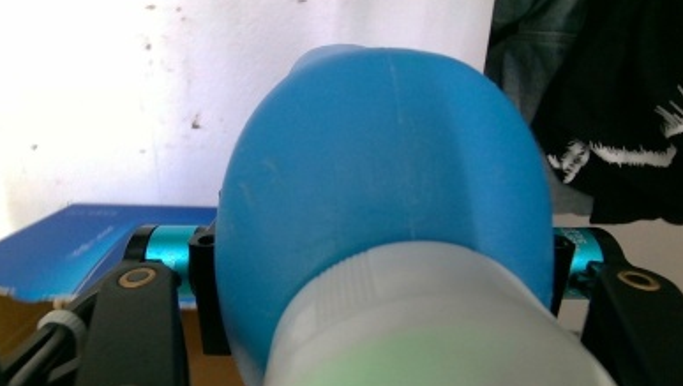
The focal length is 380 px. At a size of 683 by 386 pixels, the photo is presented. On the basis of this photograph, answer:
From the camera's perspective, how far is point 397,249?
0.073 metres

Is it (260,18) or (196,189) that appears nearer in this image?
(260,18)

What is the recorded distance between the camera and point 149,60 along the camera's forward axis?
333 mm

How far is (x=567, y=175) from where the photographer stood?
0.478 metres

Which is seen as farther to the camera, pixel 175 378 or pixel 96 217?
pixel 96 217

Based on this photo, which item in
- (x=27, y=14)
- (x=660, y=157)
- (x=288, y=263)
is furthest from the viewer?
(x=660, y=157)

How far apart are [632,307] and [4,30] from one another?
1.490 ft

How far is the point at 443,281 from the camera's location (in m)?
0.063

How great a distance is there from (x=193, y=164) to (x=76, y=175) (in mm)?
115

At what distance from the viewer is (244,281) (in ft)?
0.273

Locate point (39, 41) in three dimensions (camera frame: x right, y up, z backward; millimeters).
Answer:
(-262, 132, -324)

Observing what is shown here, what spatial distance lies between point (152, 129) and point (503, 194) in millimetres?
347

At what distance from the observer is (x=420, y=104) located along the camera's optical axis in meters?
0.084

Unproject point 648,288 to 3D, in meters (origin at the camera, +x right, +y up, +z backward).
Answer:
(0.066, -0.020, -0.083)

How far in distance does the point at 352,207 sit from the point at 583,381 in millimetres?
46

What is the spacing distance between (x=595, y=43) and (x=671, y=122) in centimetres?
10.9

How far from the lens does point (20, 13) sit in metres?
0.317

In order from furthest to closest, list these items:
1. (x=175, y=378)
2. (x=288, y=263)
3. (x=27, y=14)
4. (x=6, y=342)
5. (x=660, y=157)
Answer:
(x=660, y=157), (x=27, y=14), (x=6, y=342), (x=288, y=263), (x=175, y=378)

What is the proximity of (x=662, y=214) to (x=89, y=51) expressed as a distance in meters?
0.657

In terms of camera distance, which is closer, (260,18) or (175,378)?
(175,378)

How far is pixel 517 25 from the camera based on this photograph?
482 millimetres

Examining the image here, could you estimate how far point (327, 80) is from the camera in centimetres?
8.7

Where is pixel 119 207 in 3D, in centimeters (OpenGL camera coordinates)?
(-21.8, -1.4, -36.7)
